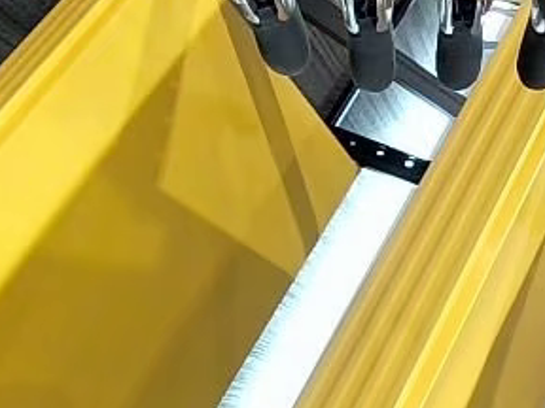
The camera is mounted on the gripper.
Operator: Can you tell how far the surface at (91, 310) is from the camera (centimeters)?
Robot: 51.4 cm from the camera.
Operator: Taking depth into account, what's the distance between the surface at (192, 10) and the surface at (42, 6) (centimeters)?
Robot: roughly 27.4 cm
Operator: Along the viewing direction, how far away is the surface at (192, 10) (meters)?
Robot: Approximately 0.530 m.
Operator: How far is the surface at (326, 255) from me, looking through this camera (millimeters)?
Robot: Looks like 709 mm.
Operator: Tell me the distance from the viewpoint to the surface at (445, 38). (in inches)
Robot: About 6.8 in.
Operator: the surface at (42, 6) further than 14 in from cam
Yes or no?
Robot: Yes.
